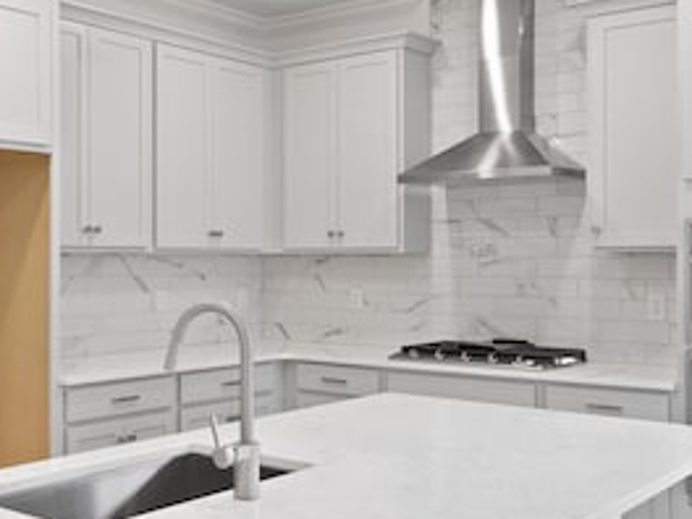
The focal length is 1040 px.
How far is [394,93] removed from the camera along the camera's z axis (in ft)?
16.8

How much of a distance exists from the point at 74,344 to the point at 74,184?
0.81 metres

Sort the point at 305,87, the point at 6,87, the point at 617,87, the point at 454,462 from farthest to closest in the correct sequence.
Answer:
the point at 305,87 > the point at 617,87 > the point at 6,87 > the point at 454,462

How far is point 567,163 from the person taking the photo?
4658mm

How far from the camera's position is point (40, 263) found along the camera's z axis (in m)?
4.05

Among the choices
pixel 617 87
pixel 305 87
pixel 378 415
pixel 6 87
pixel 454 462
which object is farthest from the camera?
pixel 305 87

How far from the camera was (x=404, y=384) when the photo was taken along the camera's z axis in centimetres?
464

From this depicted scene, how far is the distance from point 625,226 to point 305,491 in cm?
281

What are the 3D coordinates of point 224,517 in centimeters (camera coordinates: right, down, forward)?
(-22, 47, 187)

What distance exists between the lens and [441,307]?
5282 mm

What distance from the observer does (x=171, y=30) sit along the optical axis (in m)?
4.85

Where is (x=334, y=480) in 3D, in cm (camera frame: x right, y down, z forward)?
(-3, 46, 219)

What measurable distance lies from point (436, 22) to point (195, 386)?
2.19 m

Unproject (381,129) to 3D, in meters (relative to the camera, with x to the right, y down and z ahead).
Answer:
(0.16, -0.63, 5.14)

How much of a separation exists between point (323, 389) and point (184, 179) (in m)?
1.19

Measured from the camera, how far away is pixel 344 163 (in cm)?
525

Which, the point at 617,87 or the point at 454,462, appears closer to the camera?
the point at 454,462

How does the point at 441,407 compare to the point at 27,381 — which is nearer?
the point at 441,407

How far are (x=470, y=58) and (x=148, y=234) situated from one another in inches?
71.0

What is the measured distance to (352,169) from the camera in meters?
5.23

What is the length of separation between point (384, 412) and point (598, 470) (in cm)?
80

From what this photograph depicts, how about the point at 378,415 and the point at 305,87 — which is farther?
the point at 305,87

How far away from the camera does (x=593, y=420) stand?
2.97m
